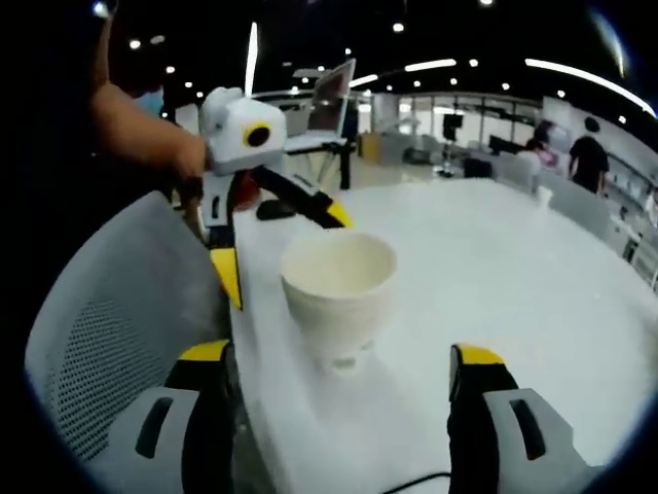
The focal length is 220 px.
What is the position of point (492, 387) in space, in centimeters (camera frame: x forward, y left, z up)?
(6.1, -6.6, -5.8)

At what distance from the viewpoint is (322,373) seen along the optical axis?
0.177 metres

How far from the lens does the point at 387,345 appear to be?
0.201m

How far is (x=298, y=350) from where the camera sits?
19.9 cm

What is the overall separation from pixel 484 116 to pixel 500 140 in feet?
3.131

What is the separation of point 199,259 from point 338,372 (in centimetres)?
23.3

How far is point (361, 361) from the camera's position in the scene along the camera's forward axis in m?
0.187

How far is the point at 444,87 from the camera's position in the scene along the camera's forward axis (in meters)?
4.250

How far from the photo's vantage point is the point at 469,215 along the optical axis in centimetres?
48.9

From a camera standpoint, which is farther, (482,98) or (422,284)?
(482,98)

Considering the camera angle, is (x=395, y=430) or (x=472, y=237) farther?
(x=472, y=237)

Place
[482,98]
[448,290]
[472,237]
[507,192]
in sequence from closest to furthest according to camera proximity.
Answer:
[448,290] → [472,237] → [507,192] → [482,98]

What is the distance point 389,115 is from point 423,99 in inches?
46.30

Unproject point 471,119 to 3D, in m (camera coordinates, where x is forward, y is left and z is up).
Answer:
(4.352, -3.686, 3.639)

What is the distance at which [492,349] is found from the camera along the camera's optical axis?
176 millimetres

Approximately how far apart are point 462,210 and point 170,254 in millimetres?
638

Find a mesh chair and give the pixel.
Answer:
[103, 309]

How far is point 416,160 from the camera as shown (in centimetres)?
522.0
